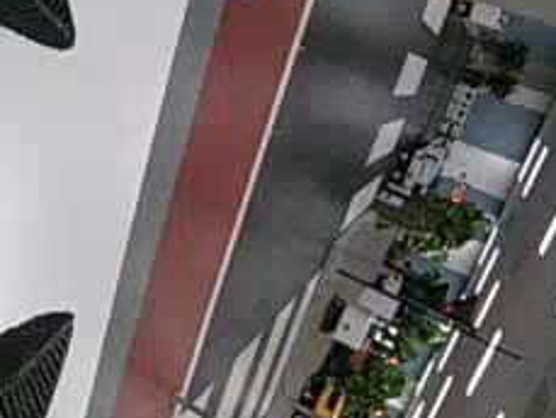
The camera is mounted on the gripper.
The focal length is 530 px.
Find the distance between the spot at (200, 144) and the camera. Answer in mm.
I'd say 2391 mm.
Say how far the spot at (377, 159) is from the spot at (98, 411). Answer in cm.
536.8 cm
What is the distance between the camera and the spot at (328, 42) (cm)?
340.4 cm, roughly.
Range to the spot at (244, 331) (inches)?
Somewhere near 174.8 in.
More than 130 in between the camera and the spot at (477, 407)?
Yes.
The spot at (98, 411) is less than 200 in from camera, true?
Yes.
